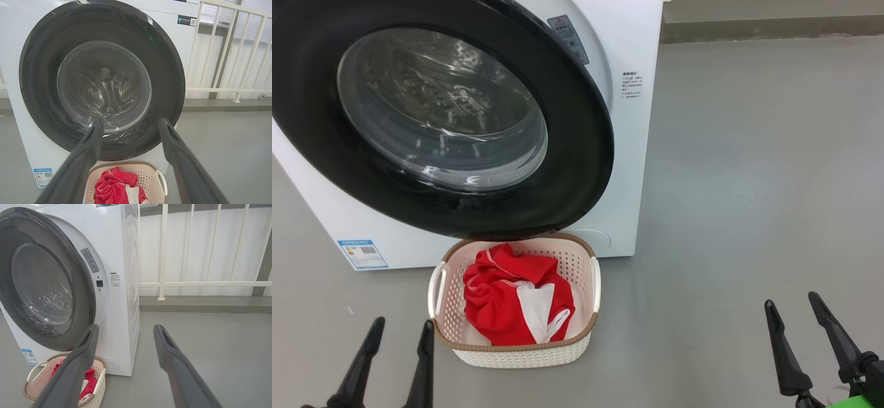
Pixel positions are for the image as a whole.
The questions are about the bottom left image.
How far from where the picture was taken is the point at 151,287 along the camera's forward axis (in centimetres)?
151.5

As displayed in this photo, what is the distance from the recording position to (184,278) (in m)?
1.40

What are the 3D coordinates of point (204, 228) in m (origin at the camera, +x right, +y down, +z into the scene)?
(0.574, -0.651, 1.280)

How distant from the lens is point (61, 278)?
519mm

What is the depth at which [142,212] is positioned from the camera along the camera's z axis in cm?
124.3

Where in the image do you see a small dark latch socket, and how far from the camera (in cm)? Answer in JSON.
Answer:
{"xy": [100, 283], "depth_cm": 49.3}

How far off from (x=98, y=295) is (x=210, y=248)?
48.43 inches

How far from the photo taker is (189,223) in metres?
1.26

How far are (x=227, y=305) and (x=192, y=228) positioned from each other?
2.364 feet

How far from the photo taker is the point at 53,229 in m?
0.37

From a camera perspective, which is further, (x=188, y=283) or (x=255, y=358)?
(x=188, y=283)

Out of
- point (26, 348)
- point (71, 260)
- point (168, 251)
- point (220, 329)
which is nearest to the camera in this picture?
point (71, 260)

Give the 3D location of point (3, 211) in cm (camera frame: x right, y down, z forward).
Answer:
(-37.9, -27.5, 36.8)

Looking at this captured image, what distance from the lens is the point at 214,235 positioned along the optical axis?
1.29 metres

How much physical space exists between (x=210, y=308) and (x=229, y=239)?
610 millimetres

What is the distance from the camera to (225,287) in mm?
1447

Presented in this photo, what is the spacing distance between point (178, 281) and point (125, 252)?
1.07 meters

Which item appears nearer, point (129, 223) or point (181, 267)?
point (129, 223)
